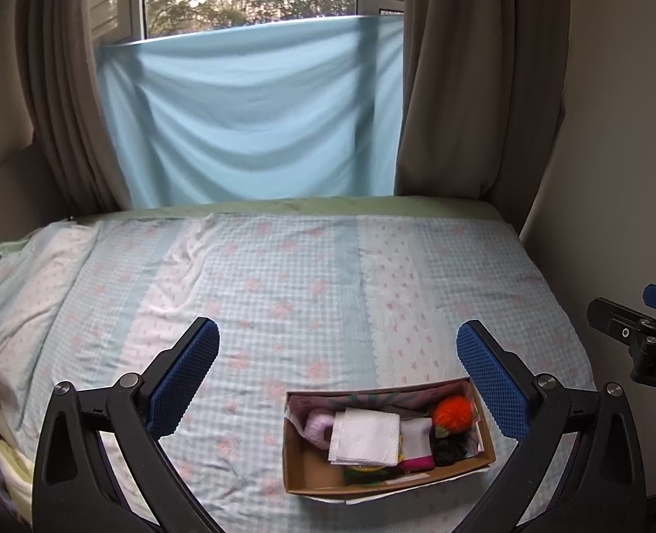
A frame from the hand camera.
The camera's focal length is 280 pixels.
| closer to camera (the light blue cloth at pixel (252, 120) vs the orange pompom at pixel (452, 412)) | the orange pompom |
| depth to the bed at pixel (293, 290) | 692mm |
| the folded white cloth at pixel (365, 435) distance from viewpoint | 389mm |
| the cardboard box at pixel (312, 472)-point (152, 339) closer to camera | the cardboard box at pixel (312, 472) |
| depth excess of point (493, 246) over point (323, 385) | 237mm |
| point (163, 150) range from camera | 1009mm |
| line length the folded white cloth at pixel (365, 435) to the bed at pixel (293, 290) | 393mm |
